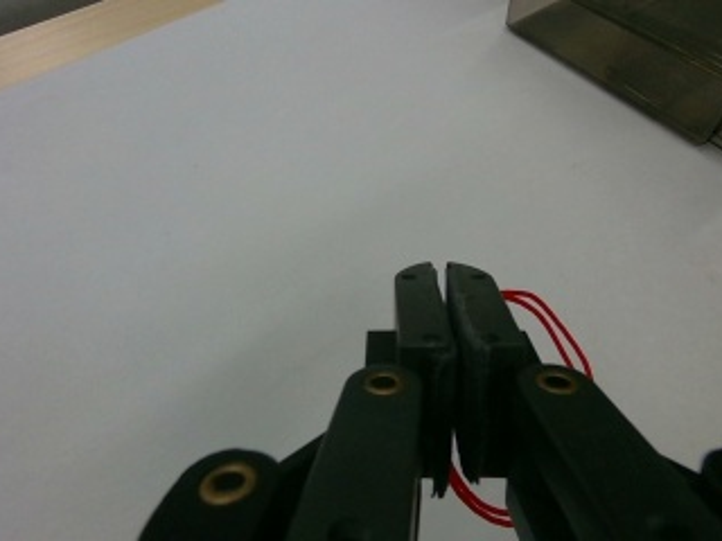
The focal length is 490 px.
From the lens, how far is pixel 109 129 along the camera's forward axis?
262 mm

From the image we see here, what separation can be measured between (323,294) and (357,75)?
0.142 meters

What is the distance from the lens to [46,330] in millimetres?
199

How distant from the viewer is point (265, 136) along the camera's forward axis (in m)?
0.252

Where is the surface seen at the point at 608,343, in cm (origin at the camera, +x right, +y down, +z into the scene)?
(9.4, 2.8, 17.9)

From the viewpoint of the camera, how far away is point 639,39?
222 mm

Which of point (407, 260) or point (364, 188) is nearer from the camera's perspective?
point (407, 260)

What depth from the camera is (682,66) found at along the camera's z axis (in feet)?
0.694

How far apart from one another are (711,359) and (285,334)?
0.161 metres

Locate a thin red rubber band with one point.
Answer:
(551, 323)

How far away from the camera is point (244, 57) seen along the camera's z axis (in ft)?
0.952

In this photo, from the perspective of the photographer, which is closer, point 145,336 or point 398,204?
point 145,336

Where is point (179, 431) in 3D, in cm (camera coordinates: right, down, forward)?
(-6.2, 5.6, 17.3)

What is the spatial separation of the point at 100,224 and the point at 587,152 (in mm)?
231

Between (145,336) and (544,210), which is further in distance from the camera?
(544,210)

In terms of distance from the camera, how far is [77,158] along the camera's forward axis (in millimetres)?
251

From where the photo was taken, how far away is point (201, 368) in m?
0.185

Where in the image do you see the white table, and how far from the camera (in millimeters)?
(170, 226), 223 millimeters

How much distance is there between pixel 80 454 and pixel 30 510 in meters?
0.020

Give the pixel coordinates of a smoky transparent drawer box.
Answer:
(709, 68)
